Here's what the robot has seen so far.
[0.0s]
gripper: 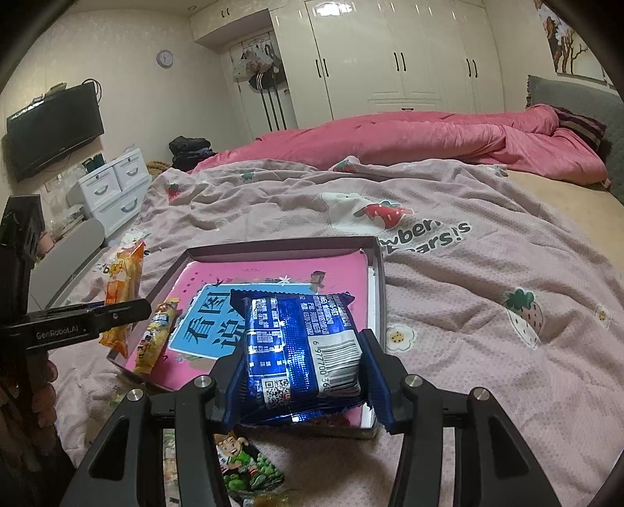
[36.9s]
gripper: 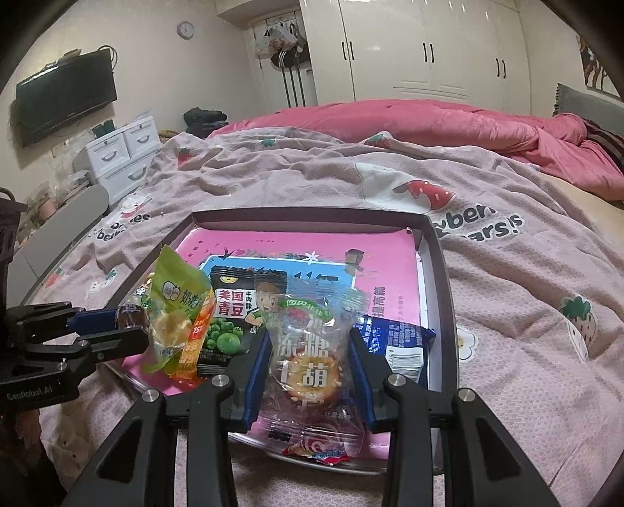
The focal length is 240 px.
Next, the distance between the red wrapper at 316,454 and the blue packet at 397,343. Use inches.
3.0 inches
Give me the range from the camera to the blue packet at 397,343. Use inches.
5.0 inches
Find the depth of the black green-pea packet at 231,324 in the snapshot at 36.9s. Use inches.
5.1 inches
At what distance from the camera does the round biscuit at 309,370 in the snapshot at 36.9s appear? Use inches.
3.8 inches
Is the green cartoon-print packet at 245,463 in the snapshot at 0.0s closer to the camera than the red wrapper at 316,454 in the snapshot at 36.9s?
no
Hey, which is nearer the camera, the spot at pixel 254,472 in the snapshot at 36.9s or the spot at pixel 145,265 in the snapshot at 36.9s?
the spot at pixel 254,472 in the snapshot at 36.9s
